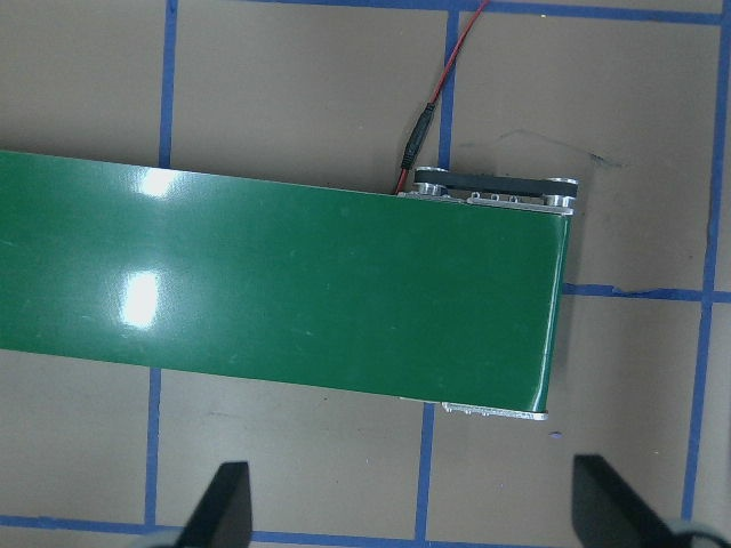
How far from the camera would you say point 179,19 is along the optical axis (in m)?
0.452

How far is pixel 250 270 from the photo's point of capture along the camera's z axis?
398 millimetres

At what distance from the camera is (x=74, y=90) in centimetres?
45.5

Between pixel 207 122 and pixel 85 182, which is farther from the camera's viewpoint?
pixel 207 122

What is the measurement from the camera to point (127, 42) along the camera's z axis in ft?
1.486

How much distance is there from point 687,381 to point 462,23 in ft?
1.212

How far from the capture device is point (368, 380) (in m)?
0.399

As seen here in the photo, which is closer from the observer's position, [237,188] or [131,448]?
[237,188]

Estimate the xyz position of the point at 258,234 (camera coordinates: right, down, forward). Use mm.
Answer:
(-85, -27, 396)

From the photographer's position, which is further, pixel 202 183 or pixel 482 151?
pixel 482 151

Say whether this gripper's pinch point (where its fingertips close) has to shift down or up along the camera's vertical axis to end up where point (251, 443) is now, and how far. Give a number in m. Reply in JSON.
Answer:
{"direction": "down", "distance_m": 0.094}

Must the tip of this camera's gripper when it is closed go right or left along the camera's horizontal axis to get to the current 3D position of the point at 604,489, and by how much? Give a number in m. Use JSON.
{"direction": "right", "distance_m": 0.044}

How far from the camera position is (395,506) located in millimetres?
471

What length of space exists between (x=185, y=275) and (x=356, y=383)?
0.153 meters

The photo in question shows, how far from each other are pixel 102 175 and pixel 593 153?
39.9 cm

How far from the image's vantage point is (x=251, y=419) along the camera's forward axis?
0.469 meters

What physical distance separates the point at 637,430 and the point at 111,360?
0.445 meters

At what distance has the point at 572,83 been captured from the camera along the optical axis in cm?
45.2

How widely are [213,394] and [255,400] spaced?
3.8 cm

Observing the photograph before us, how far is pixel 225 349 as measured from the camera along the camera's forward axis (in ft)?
1.312

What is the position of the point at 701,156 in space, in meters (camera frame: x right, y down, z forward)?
(0.285, -0.098, 0.454)

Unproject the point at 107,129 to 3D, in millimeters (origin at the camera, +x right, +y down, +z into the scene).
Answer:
(-229, -122, 457)

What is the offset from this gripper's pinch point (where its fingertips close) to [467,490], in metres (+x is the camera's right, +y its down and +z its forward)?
(0.074, 0.136, 0.311)

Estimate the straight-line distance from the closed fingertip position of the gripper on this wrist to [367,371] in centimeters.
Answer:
24.0

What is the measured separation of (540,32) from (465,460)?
0.378 meters
